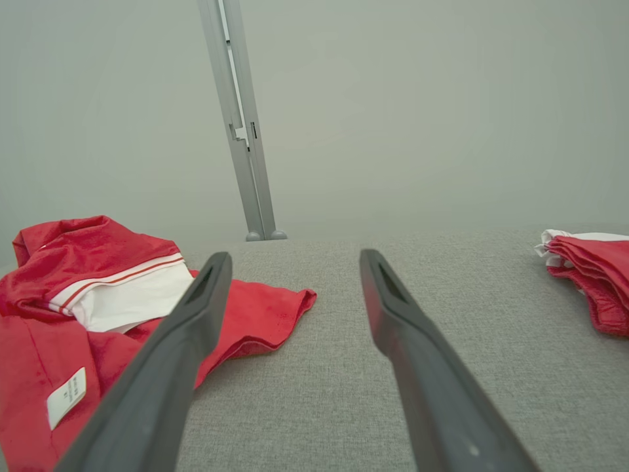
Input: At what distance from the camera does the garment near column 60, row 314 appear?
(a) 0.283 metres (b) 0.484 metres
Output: a
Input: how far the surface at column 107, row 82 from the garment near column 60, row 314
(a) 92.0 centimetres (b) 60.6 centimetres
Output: b
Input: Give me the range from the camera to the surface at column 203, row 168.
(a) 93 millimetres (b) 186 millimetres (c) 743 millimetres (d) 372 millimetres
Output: c
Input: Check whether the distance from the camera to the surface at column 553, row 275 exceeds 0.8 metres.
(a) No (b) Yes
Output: a
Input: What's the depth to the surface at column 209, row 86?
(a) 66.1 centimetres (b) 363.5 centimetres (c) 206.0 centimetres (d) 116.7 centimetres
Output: a
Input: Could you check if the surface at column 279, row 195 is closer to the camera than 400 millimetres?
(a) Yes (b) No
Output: b
